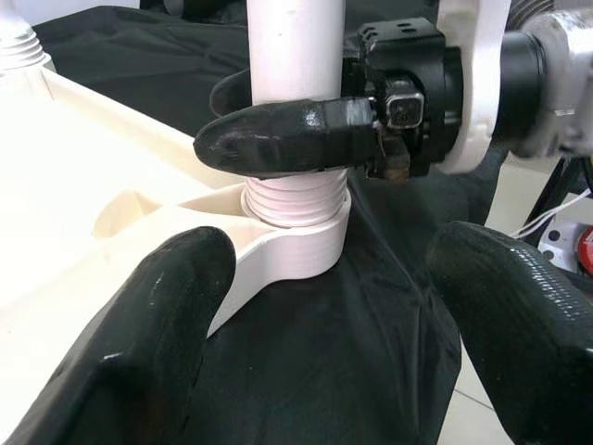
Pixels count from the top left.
Estimate how far from the lens point (219, 141) is. Tell me briefly. Answer: The depth of point (219, 141) is 13.7 centimeters.
Q: distance between point (81, 120) and the corner socket at (296, 245)? Answer in a sentence. Answer: Between point (81, 120) and the corner socket at (296, 245), the distance is 23.4 centimeters.
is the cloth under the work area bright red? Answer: No, it's black.
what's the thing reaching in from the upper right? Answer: Another robot gripper with black fingers
Depth reading at the corner socket at (296, 245)? Answer in a sentence. Answer: The estimated depth of the corner socket at (296, 245) from the camera is 18.5 centimeters.
Please determine how far apart point (412, 171) and point (373, 331) are. Answer in a sentence. Answer: In the real scene, point (412, 171) and point (373, 331) are separated by 7.6 centimeters, point to point.
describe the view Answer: A robot gripper with black fingers holds a white threaded cylinder at the rounded corner socket of a white panel on black cloth, with two more dark fingers in the foreground.
